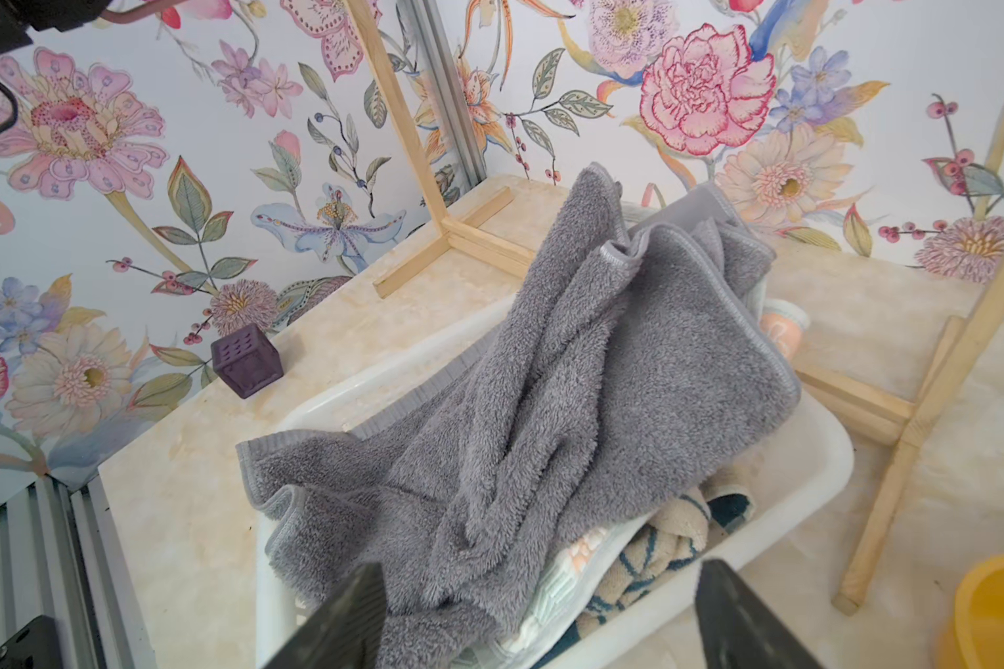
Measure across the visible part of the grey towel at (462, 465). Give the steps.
Real size ≈ 36.5 cm
Opposite edges: (297, 593), (755, 240)
Apparent size = √((755 − 297)² + (593 − 240)²) = 578 px
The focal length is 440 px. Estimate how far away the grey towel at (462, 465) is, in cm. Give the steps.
Distance = focal length × real size / apparent size = 440 × 36.5 / 578 = 27.8 cm
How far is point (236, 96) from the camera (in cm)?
56.5
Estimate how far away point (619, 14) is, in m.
0.505
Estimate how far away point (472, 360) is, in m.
0.389
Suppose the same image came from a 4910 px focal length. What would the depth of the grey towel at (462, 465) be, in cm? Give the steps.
Distance = focal length × real size / apparent size = 4910 × 36.5 / 578 = 310.1 cm
